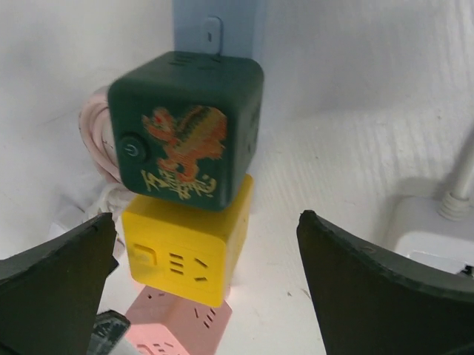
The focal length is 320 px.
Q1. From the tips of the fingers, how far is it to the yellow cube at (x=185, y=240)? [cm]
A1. 2.0

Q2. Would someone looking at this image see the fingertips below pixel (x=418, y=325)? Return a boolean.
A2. false

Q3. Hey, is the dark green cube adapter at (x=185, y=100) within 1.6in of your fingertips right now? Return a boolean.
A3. false

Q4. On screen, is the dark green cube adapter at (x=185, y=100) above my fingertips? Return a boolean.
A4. true

